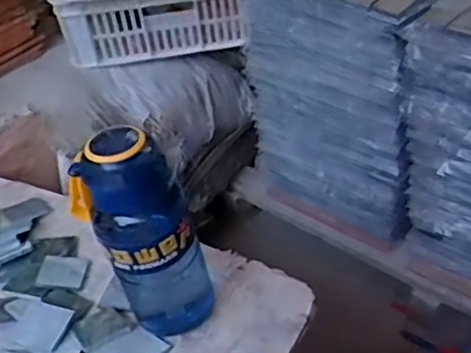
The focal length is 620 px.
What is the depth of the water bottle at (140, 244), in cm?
61.9
